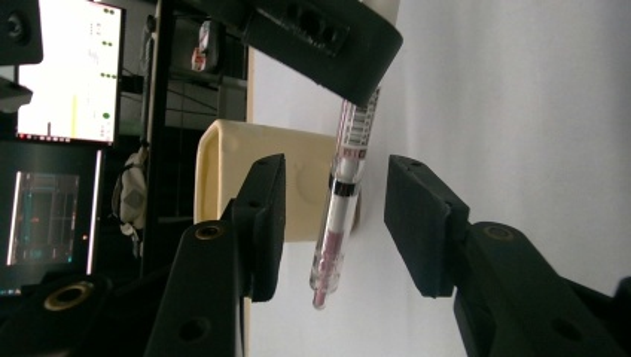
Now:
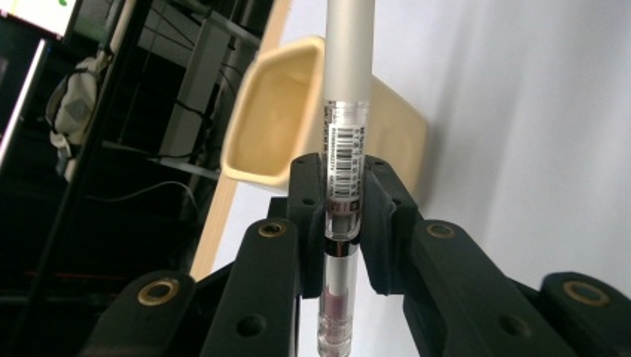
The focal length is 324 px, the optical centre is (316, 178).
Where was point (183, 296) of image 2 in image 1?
on the gripper
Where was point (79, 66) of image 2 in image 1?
[127, 163]
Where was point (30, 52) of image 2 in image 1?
[92, 164]
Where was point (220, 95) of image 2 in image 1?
hidden
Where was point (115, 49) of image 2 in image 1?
[149, 140]
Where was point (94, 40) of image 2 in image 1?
[136, 136]
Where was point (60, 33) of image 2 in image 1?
[110, 140]
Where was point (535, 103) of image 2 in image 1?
[417, 105]
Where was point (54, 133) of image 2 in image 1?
[122, 224]
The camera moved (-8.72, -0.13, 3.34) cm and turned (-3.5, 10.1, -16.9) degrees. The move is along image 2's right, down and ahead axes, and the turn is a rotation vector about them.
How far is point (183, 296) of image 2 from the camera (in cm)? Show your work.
In image 1: it moves with the camera, so can't triangulate
Depth ≈ 6.0 cm
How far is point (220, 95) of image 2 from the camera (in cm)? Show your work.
In image 1: hidden, so can't triangulate
Depth ≈ 202.0 cm
